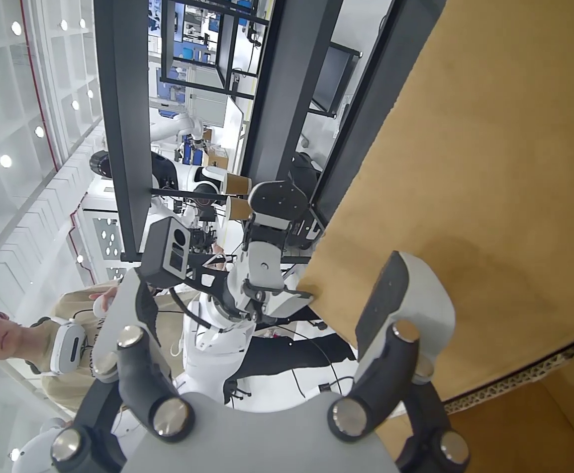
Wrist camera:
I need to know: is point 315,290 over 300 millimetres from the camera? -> no
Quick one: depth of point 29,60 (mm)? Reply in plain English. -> The range from the camera to point 29,60 is 2986 millimetres.
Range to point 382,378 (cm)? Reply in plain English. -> The depth of point 382,378 is 6.4 centimetres.
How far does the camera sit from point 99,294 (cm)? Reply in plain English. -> The depth of point 99,294 is 77.3 centimetres.
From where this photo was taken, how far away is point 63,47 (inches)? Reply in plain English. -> The z-distance from the camera to point 63,47 is 133.0 inches.
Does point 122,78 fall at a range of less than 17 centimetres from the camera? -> no
